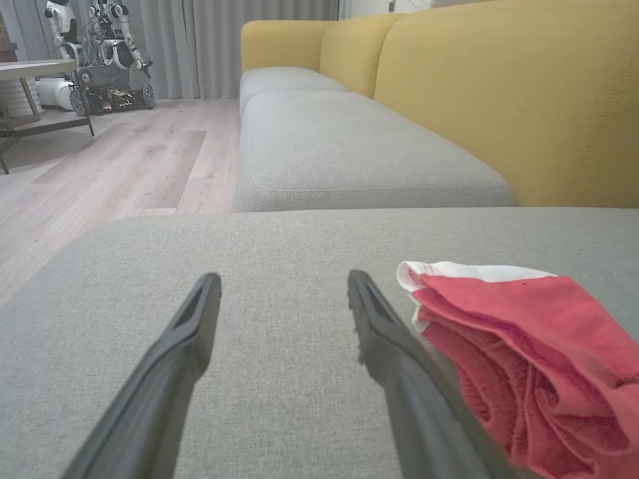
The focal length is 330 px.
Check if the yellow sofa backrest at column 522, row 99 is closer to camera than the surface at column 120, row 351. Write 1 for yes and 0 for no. 0
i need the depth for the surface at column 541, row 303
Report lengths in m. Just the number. 0.250
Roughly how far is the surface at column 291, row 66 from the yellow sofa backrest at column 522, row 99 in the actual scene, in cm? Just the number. 224.3
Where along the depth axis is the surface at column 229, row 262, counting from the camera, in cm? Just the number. 32.7
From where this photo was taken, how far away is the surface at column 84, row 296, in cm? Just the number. 27.9
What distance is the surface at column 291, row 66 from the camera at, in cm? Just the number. 259.8
